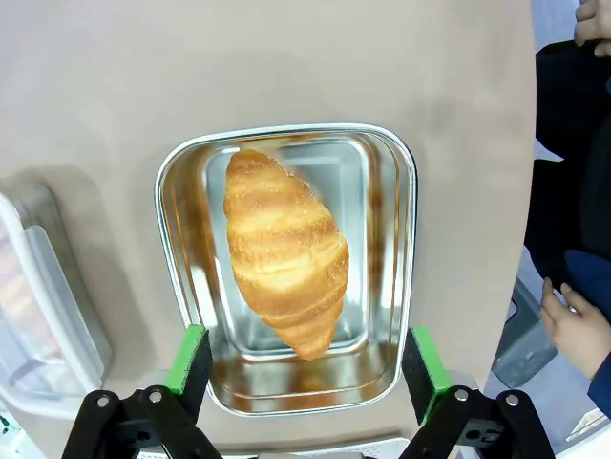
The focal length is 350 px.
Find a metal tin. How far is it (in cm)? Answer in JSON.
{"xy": [382, 277], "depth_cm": 22.0}
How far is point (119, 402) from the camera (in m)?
0.09
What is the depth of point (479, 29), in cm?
18.1
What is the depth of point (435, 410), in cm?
8.2
